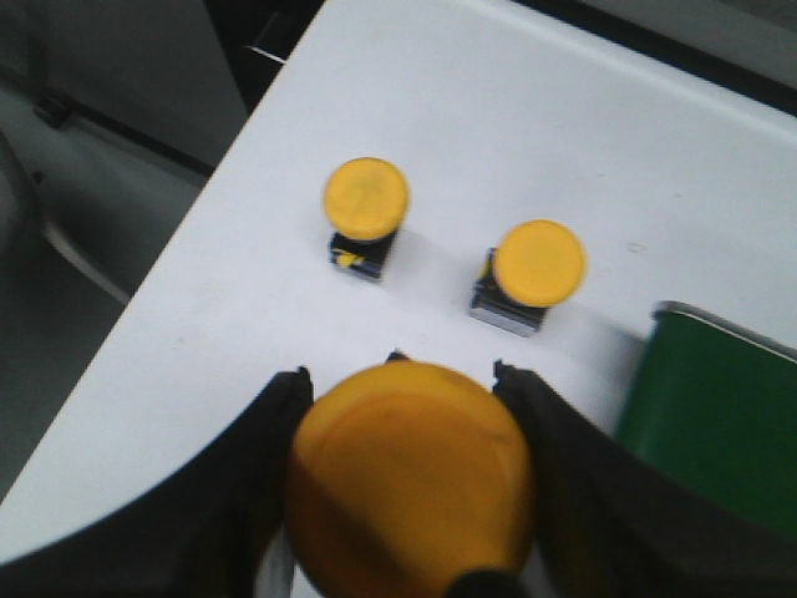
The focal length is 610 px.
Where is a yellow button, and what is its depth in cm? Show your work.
Position in the image: (366, 193)
Edges: (366, 157), (366, 241)
Span in the image = 241 - 157 = 84 px
Actual span: about 3.7 cm
Distance = focal length * actual span / span in the image = 610 * 3.7 / 84 = 26.9 cm
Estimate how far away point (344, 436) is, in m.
0.10
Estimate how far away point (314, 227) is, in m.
0.34
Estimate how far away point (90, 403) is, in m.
0.31
